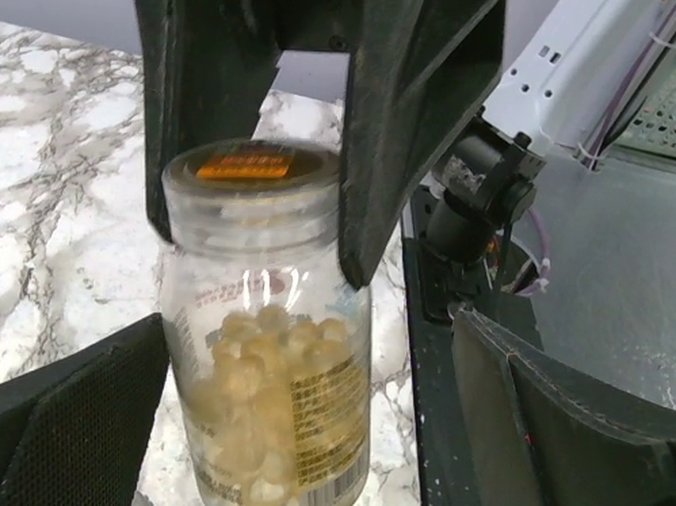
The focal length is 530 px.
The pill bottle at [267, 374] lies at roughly 113 mm from the camera.
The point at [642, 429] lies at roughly 67 mm from the camera.
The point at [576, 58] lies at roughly 399 mm from the camera.
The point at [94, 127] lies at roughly 549 mm from the camera.
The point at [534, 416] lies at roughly 91 mm from the camera.
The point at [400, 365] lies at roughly 429 mm from the camera.
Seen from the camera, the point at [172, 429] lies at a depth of 344 mm.
